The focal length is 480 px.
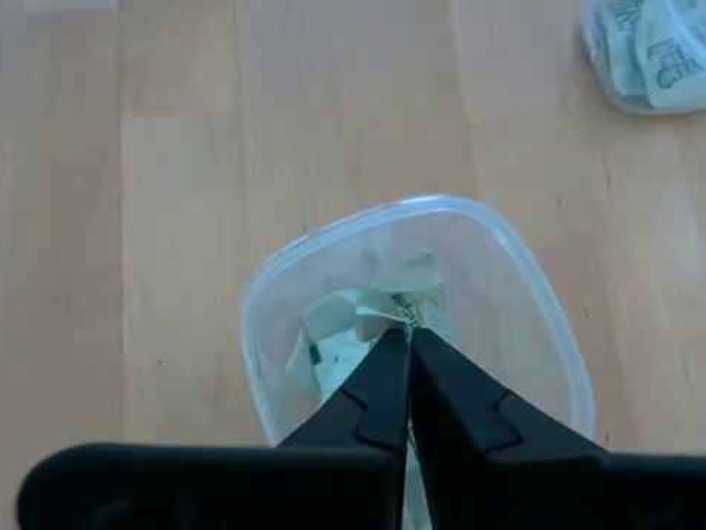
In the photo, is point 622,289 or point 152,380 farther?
point 622,289

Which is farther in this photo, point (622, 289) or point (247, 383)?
point (622, 289)

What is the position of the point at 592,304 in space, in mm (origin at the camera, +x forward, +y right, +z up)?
(190, 95, -16)

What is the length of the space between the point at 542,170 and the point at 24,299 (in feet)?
0.68

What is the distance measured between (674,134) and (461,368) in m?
0.19

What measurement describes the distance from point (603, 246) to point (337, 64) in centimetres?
13.4

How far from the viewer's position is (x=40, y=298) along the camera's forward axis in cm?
16.7

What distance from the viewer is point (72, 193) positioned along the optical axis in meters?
0.18

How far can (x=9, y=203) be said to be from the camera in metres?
0.17

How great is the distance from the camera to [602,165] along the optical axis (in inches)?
8.00

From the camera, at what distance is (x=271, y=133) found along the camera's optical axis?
192mm

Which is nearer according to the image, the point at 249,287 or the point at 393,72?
the point at 249,287

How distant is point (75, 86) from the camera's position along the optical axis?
0.19 meters

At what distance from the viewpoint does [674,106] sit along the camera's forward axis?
0.20m

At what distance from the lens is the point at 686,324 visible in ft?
0.63

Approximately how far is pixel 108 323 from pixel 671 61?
0.24 meters

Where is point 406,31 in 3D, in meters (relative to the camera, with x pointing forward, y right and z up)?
(0.206, 0.023, 0.101)

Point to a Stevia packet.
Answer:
(402, 304)
